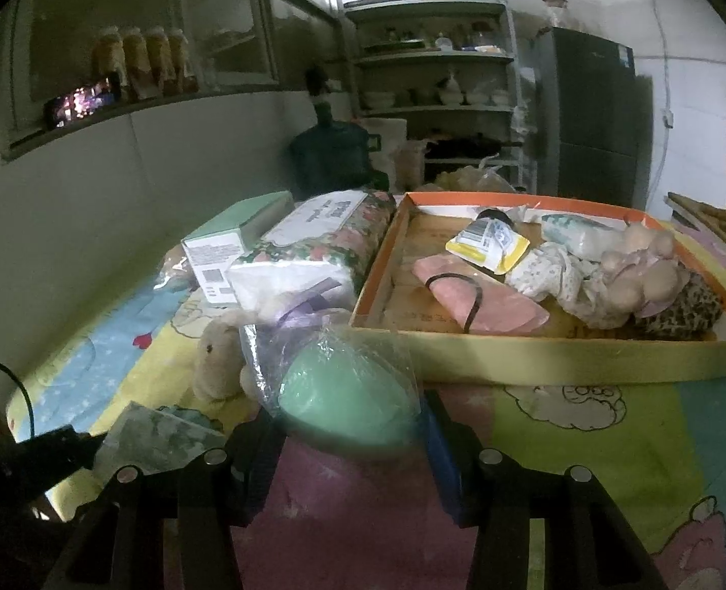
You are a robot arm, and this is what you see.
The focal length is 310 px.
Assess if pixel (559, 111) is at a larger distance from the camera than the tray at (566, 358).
Yes
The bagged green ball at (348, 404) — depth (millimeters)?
About 93 mm from the camera.
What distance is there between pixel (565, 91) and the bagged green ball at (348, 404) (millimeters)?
It's about 1907 mm.
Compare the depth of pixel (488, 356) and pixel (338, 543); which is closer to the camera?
Pixel (338, 543) is closest.
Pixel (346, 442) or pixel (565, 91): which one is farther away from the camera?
The farther one is pixel (565, 91).
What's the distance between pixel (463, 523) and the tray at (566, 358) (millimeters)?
It comes to 95 mm.
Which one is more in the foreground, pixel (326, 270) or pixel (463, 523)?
Pixel (463, 523) is nearer the lens.
